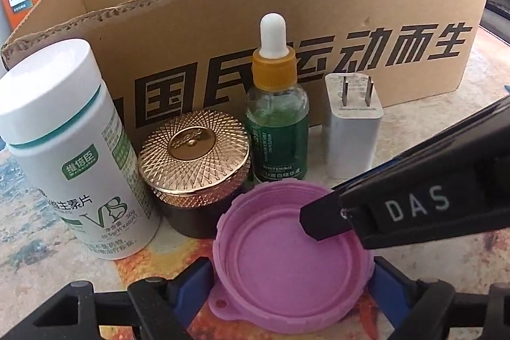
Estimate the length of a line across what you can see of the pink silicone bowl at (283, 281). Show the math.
Real size ~ 6.6 cm
Edges: (214, 239), (371, 275)
Size in pixels = sqrt((371 - 214)**2 + (275 - 239)**2) = 161 px
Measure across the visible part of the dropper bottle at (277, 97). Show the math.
Real size ~ 3.0 cm
Edges: (247, 97), (307, 97)
Size in pixels = 307 - 247 = 60 px
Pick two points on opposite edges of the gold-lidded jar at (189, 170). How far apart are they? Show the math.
Real size ~ 6.3 cm
Edges: (164, 215), (224, 113)
Size in pixels = sqrt((224 - 164)**2 + (215 - 113)**2) = 118 px
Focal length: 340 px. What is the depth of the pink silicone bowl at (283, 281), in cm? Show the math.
Depth = focal length * real size / size in pixels = 340 * 6.6 / 161 = 13.9 cm
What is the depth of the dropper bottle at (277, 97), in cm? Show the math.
Depth = focal length * real size / size in pixels = 340 * 3.0 / 60 = 17.0 cm
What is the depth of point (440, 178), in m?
0.066
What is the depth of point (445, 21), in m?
0.201
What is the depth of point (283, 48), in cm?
14.5
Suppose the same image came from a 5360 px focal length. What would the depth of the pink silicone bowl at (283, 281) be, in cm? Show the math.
Depth = focal length * real size / size in pixels = 5360 * 6.6 / 161 = 219.7 cm
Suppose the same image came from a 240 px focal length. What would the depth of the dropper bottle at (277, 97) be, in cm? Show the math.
Depth = focal length * real size / size in pixels = 240 * 3.0 / 60 = 12.0 cm
